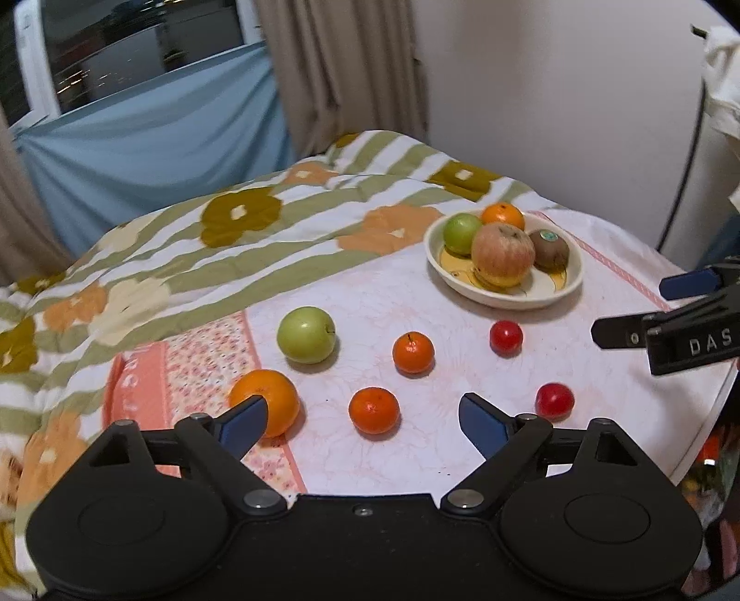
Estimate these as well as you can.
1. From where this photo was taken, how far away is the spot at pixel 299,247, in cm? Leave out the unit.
83.3
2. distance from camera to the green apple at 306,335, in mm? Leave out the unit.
309
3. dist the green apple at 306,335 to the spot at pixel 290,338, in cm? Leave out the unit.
1.5
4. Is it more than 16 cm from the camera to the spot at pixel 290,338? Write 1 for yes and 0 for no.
1
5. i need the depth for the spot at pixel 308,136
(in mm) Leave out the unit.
1271
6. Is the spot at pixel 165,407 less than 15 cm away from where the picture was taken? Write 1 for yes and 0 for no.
0
